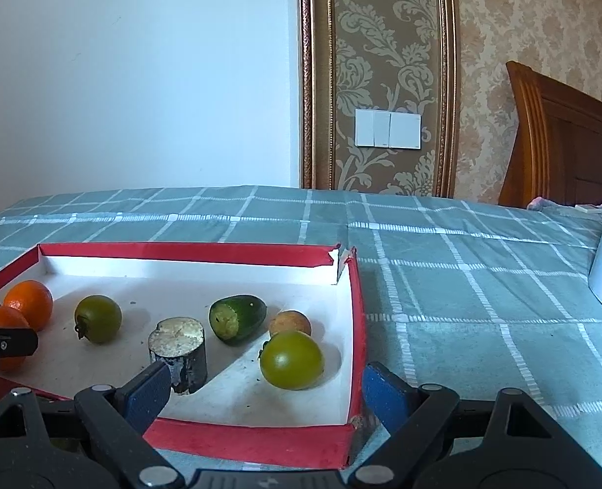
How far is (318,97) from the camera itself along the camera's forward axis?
0.77 metres

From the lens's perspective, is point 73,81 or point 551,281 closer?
point 551,281

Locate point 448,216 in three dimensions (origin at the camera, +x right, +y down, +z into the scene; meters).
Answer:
(0.219, -0.044, 0.515)

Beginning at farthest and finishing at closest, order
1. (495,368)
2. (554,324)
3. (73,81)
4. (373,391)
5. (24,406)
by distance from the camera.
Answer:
(73,81) → (554,324) → (495,368) → (373,391) → (24,406)

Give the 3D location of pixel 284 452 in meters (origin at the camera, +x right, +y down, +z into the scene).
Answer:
(-0.006, 0.092, 0.145)

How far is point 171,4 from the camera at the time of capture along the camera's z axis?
708 mm

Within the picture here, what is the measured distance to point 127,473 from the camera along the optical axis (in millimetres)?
50

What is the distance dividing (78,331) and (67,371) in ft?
0.10

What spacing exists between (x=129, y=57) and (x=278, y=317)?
31.91 inches

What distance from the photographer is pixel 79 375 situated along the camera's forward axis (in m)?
0.20

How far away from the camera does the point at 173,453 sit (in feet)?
0.50

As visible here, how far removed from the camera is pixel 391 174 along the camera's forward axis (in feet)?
2.90

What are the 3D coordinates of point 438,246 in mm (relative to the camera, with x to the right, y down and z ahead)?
(161, 0, 410)

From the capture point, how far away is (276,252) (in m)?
0.31

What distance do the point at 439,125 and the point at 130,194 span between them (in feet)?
2.42

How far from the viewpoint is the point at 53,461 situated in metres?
0.05

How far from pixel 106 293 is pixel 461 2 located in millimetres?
1088

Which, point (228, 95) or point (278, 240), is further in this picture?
point (228, 95)

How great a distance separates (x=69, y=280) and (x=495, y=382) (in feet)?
1.24

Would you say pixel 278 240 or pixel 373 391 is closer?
pixel 373 391

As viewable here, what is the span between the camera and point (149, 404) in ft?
0.33

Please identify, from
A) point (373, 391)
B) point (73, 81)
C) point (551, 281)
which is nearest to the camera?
point (373, 391)

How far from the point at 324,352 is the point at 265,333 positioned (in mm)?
46
